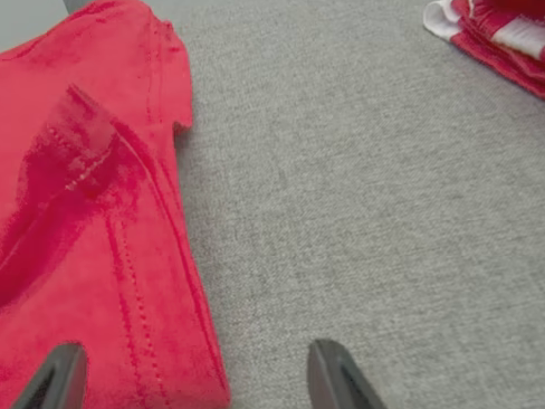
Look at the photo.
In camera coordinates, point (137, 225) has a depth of 14.3 cm.
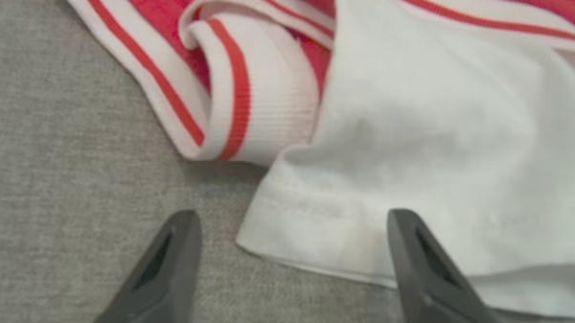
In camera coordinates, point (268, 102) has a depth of 10.6 cm.
